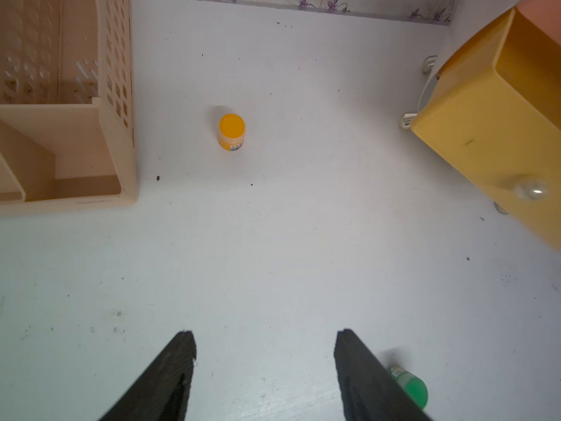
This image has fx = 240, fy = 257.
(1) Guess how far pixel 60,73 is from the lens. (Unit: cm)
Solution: 27
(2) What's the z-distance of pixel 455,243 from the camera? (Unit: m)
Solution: 0.38
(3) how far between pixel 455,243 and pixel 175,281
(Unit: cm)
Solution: 40
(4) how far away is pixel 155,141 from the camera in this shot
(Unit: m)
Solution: 0.29
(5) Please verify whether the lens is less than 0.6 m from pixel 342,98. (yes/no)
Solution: Yes.
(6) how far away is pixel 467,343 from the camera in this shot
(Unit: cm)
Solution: 35
